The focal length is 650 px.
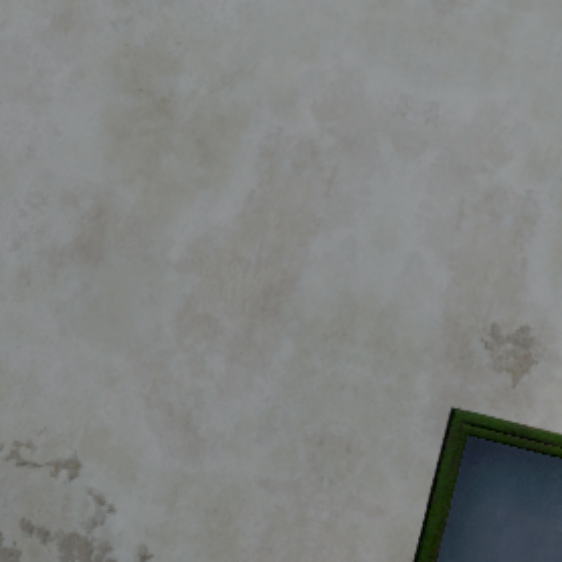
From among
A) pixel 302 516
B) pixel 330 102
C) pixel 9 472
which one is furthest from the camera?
pixel 330 102

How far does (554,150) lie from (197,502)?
1812mm

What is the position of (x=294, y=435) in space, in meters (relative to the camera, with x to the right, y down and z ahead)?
(0.03, 0.56, 2.34)

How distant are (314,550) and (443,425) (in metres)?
0.65

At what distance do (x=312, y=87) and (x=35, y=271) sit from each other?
1.20m

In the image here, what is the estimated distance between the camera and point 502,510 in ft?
8.29

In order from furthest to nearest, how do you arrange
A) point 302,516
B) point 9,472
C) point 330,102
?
point 330,102 → point 302,516 → point 9,472

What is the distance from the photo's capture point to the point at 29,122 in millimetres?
2243

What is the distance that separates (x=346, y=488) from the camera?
2362mm

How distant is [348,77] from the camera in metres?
2.49

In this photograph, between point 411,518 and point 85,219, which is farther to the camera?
point 411,518

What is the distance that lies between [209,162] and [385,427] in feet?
3.76

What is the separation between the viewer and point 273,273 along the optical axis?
238 cm

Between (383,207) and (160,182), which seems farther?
(383,207)

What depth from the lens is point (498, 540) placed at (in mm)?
2515

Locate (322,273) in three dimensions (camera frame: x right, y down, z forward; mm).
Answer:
(130, -16, 2411)

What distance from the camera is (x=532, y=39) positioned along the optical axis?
2.64 metres

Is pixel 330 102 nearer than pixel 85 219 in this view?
No

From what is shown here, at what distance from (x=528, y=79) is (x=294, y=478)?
1.67 m

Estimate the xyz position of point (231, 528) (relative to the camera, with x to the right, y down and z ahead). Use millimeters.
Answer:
(-183, 894, 2265)

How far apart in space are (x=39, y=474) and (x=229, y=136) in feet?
4.56

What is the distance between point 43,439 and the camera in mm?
2155

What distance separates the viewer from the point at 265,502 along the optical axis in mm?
2297
